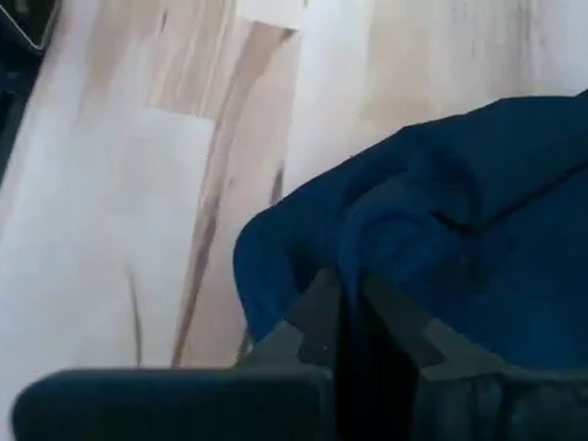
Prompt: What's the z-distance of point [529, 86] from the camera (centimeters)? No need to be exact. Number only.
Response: 28

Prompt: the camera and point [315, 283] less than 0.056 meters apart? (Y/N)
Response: N.

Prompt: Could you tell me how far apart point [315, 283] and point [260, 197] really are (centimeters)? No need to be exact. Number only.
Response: 14

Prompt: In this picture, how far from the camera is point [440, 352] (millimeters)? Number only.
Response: 63

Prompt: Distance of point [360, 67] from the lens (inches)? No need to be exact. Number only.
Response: 10

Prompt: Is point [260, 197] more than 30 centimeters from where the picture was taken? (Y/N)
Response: N.

